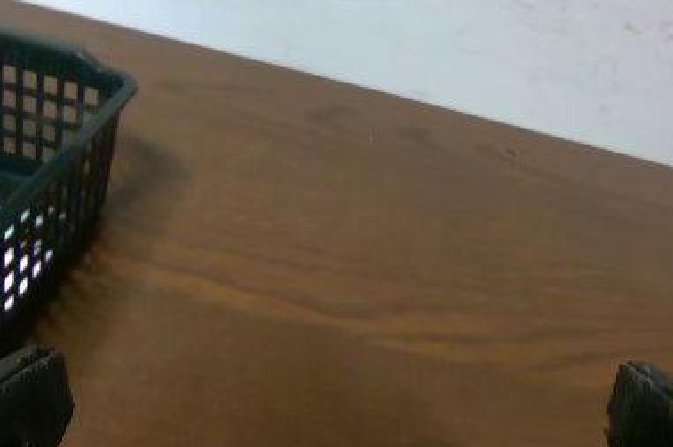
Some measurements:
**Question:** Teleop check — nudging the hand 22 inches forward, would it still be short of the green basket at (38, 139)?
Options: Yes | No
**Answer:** No

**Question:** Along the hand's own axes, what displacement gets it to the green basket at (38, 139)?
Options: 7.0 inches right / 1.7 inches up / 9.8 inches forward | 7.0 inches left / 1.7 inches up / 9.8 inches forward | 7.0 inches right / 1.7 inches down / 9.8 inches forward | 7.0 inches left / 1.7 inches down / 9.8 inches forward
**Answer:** 7.0 inches left / 1.7 inches down / 9.8 inches forward

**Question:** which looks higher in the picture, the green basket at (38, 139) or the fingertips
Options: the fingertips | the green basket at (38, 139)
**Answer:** the green basket at (38, 139)

